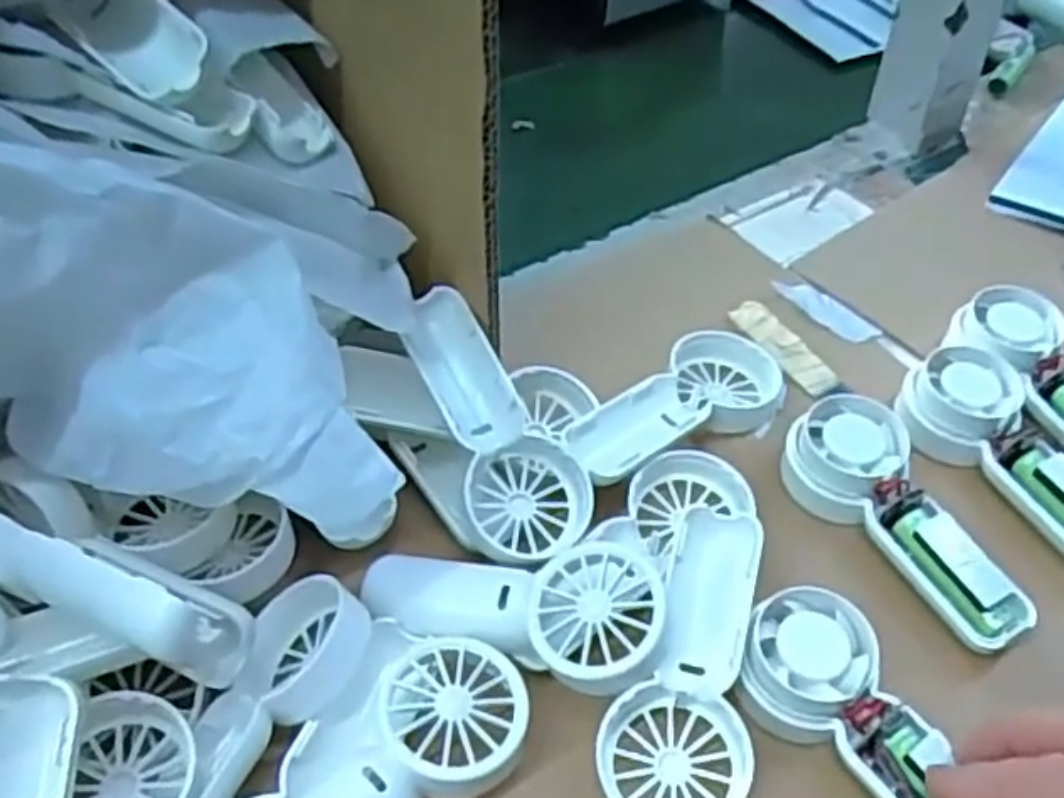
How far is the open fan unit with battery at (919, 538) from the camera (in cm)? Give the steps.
Edge pixels: (802, 414), (1023, 634)
Real size ≈ 11.8 cm
Size in the image = √((1023 − 802)² + (634 − 414)²) = 312 px
Focal length ≈ 960 px
Depth = focal length × real size ÷ size in the image = 960 × 11.8 ÷ 312 = 36.3 cm
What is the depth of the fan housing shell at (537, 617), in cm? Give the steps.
Edge pixels: (361, 596), (666, 596)
Real size ≈ 10.5 cm
Size in the image = 666 − 361 = 305 px
Depth = focal length × real size ÷ size in the image = 960 × 10.5 ÷ 305 = 33.0 cm
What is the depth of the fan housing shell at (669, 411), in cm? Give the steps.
Edge pixels: (562, 441), (776, 361)
Real size ≈ 9.4 cm
Size in the image = √((776 − 562)² + (441 − 361)²) = 228 px
Depth = focal length × real size ÷ size in the image = 960 × 9.4 ÷ 228 = 39.6 cm
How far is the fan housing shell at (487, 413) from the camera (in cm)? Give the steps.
Edge pixels: (416, 301), (580, 537)
Real size ≈ 10.8 cm
Size in the image = √((580 − 416)² + (537 − 301)²) = 287 px
Depth = focal length × real size ÷ size in the image = 960 × 10.8 ÷ 287 = 36.1 cm
